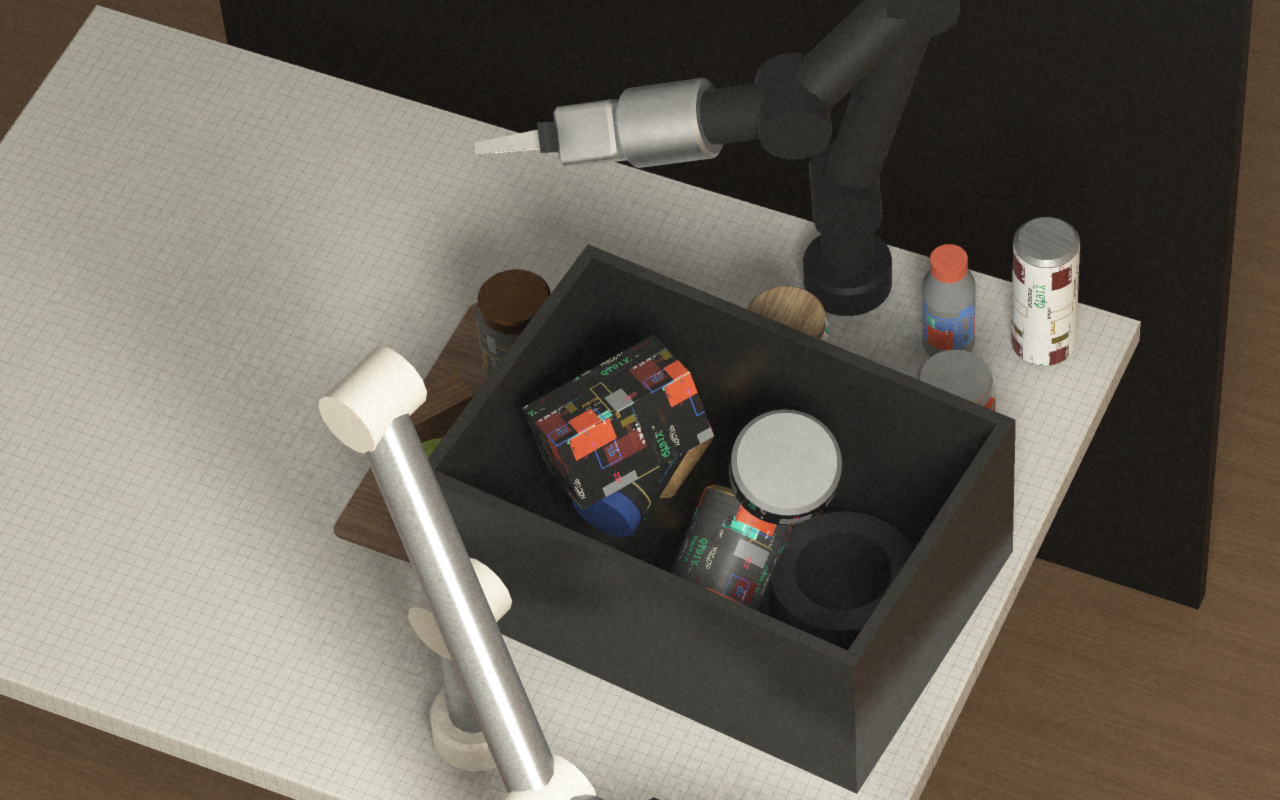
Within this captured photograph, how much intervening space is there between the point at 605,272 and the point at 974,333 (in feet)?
1.084

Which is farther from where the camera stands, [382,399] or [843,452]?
[843,452]

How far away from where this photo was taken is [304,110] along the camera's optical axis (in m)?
3.870

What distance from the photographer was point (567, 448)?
134.05 inches

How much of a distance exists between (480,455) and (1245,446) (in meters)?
1.201

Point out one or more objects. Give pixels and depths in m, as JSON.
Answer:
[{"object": "bottle", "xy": [948, 302], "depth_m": 3.601}]

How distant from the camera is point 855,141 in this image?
3549 millimetres

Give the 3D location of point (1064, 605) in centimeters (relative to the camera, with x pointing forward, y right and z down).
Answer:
(432.0, 41.2, 19.9)

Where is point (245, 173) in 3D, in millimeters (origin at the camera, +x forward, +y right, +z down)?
(3828, -339, -195)

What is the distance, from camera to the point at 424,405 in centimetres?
362.1

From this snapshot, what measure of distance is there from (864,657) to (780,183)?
888 millimetres

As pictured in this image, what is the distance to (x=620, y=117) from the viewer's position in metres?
3.483

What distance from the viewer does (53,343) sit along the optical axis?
12.211 ft

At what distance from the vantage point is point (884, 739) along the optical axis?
341.2cm

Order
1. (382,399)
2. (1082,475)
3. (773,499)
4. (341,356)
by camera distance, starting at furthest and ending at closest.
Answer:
1. (1082,475)
2. (341,356)
3. (773,499)
4. (382,399)

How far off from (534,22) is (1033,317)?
675 mm

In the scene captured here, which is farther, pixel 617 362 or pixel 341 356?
pixel 341 356

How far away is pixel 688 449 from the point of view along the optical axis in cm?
345.6
